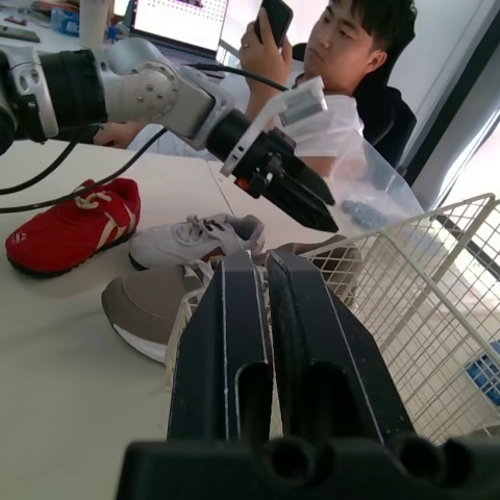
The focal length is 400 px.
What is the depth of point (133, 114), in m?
0.329
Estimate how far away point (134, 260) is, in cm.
44.2
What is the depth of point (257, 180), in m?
0.355
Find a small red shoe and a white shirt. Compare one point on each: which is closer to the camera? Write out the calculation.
Small red shoe: pixel (90, 224), depth ≈ 41.8 cm
White shirt: pixel (324, 134), depth ≈ 87.3 cm
Compare the depths: 41.8 < 87.3
Closer to the camera: small red shoe
